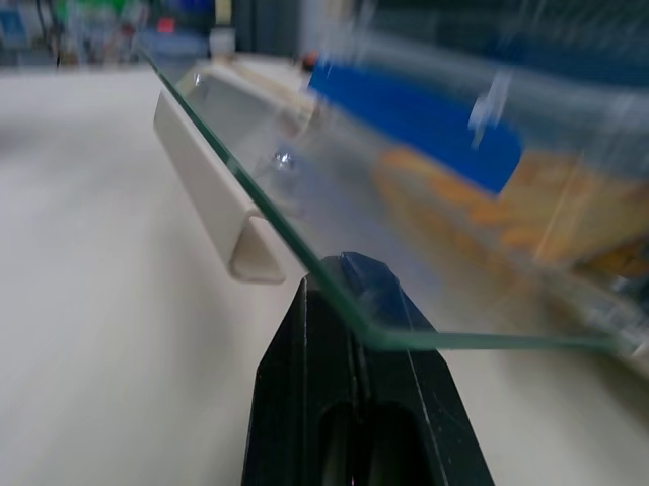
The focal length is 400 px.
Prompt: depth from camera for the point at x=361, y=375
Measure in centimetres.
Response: It's roughly 6.2cm from the lens.

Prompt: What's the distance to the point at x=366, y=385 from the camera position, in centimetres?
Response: Roughly 6.0cm.

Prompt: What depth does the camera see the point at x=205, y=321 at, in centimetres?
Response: Somewhere near 17.5cm.

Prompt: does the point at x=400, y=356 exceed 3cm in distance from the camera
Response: yes

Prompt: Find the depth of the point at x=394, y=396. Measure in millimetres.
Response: The depth is 59mm.

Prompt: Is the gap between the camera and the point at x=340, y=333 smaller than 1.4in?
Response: no

